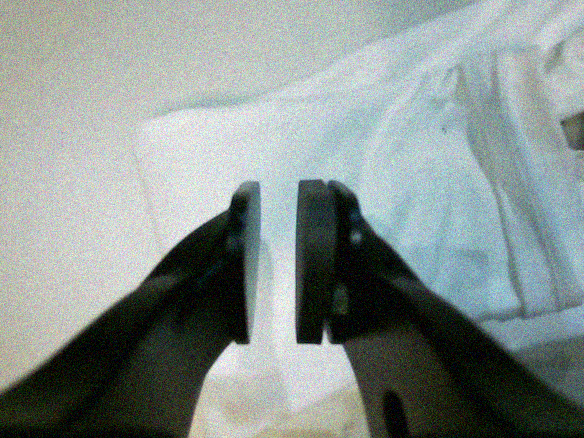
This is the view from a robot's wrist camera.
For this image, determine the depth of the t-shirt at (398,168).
0.214 meters
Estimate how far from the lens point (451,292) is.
0.201 meters
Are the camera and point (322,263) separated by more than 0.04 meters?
Yes
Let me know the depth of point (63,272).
0.207 meters
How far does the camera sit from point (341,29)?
0.230 meters
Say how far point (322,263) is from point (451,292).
0.136 meters
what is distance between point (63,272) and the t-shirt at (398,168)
0.196 meters
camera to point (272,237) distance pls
0.206 meters
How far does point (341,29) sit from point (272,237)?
0.134 meters
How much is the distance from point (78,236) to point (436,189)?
0.202 meters
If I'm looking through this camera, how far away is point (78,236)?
0.209 meters
